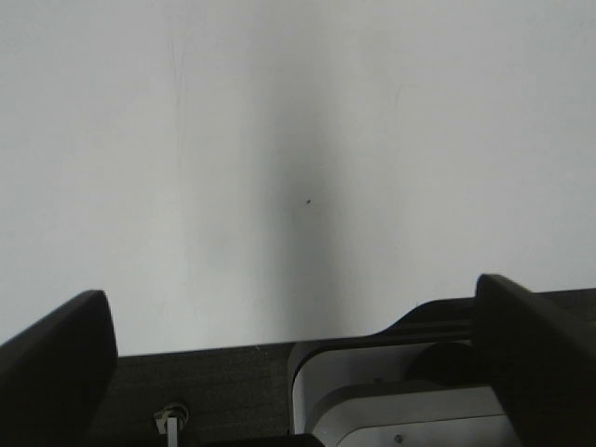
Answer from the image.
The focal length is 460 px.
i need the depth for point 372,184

It's 366 millimetres away.

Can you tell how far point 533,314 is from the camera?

Close to 96 millimetres.

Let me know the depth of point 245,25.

Around 362 millimetres.

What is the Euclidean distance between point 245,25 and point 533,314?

Somewhere around 324 millimetres.

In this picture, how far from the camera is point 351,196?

364 millimetres, roughly.

